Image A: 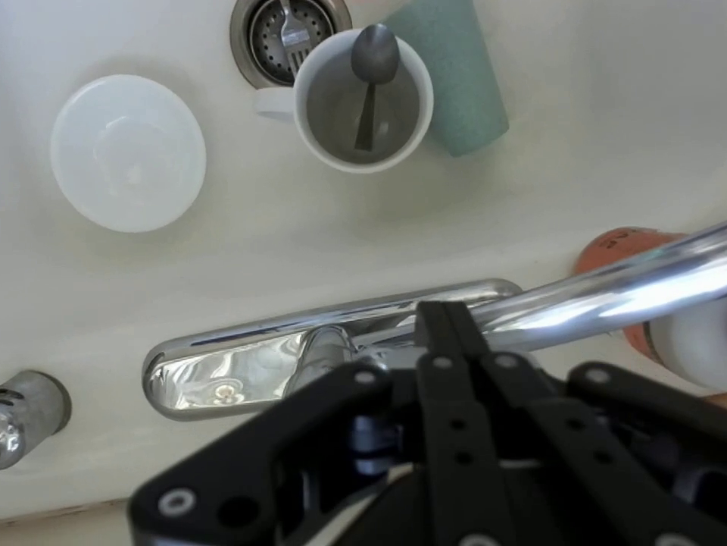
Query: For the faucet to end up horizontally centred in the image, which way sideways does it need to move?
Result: right
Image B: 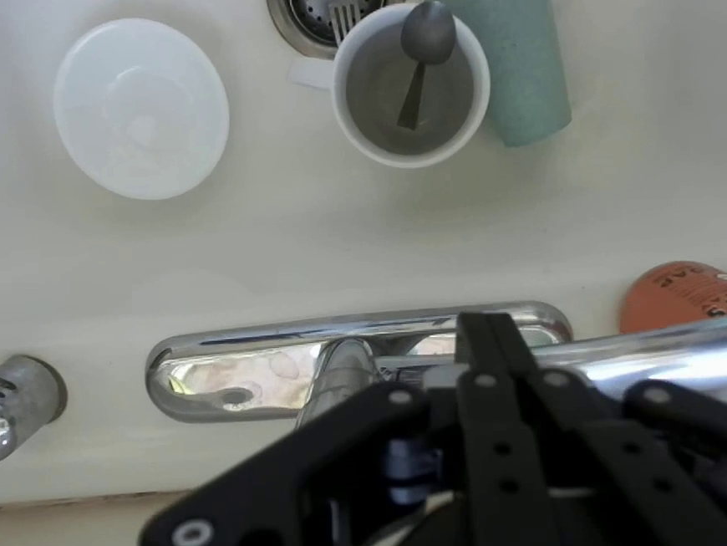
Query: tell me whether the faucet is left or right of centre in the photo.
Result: right
